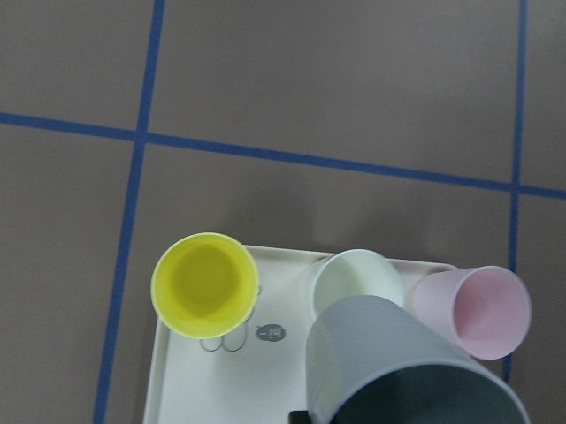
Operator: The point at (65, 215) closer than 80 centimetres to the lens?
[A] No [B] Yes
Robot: B
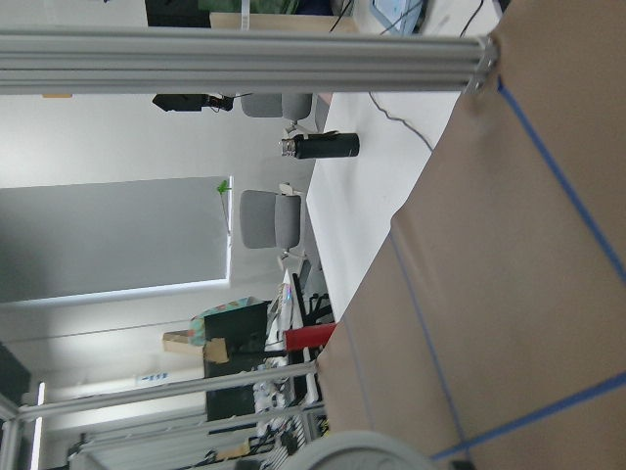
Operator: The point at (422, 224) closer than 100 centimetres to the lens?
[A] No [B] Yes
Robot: B
